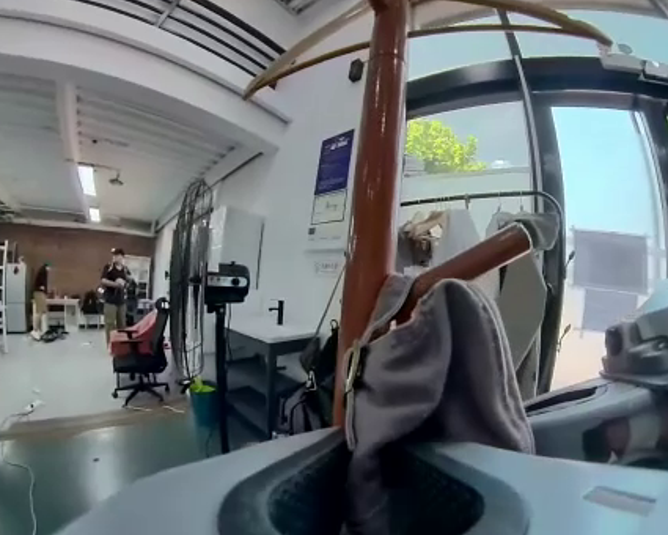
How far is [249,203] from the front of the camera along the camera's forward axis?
7.403 ft

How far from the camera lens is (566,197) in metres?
0.902

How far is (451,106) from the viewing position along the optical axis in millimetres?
1408

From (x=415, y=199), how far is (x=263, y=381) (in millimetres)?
1492

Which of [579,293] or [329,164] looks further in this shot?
[329,164]

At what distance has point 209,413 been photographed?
1.407 m

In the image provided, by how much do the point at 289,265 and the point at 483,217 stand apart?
127.0 centimetres

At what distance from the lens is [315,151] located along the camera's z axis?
5.661 feet

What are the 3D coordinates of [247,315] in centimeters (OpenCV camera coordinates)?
(-70.7, 37.1, 187.0)

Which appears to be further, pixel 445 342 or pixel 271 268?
pixel 271 268

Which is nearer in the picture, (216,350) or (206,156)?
(216,350)

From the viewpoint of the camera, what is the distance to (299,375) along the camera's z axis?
4.894 ft

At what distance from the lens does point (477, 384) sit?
7.6 centimetres

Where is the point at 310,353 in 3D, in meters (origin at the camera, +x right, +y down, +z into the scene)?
(-0.139, 0.472, 1.264)

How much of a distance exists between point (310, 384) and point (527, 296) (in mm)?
1018

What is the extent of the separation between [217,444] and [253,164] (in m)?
2.414

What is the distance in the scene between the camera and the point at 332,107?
169.4cm

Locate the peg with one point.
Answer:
[469, 263]
